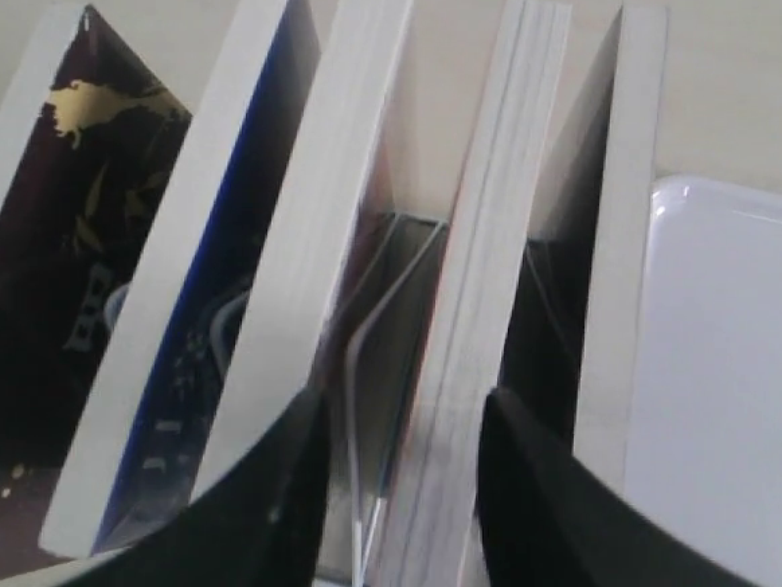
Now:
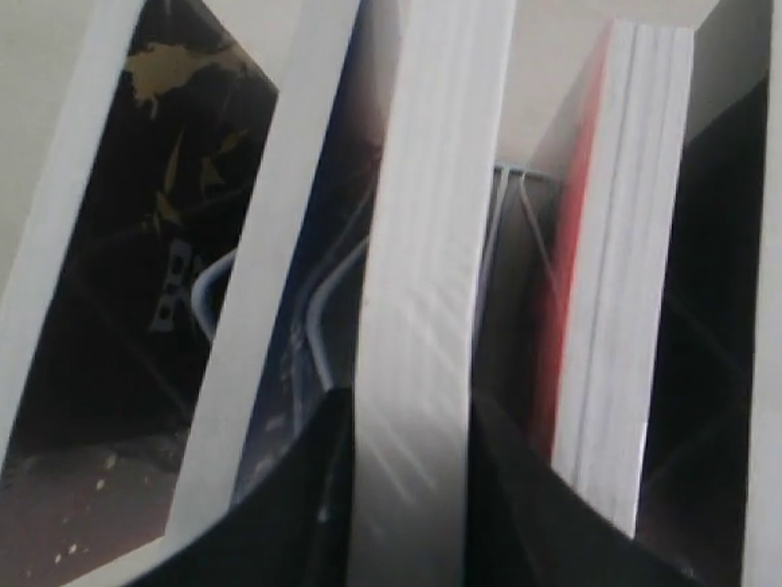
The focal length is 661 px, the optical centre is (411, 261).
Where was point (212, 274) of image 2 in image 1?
[123, 288]
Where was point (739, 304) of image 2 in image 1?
[584, 303]
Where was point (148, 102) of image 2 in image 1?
[70, 134]
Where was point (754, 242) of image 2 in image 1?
[593, 248]
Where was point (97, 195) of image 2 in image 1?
[15, 213]
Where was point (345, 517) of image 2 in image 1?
on the gripper
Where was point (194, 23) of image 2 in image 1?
[120, 67]
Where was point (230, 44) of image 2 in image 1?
[159, 90]
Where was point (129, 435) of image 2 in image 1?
[39, 452]
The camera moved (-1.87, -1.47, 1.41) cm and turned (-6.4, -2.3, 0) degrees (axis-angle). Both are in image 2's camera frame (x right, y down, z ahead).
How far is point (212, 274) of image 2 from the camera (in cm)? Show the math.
Match in image 1: (123, 288)
Lens distortion: small
Corrected for the turn = (123, 288) rotated by (6.4, 2.3, 0) degrees = (154, 214)
Parallax in y = 214 - 274 = -60 px
Pixels from centre = 214 - 261 = -47 px
Depth = (focal length · move down - pixels from centre · move ahead) / parallax = (661 · (-1.47) - (-47) · 1.41) / (-60) = (-971.67 - (-66.27)) / (-60) = -905.4 / (-60) = 15.1 cm
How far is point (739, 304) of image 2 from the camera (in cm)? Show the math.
Match in image 1: (584, 303)
Lens distortion: small
Corrected for the turn = (584, 303) rotated by (6.4, 2.3, 0) degrees = (613, 229)
Parallax in x = 613 - 739 = -126 px
Pixels from centre = 613 - 411 = 202 px
Depth = (focal length · move right - pixels from centre · move ahead) / parallax = (661 · (-1.87) - 202 · 1.41) / (-126) = (-1236.07 - 284.82) / (-126) = -1520.89 / (-126) = 12.1 cm
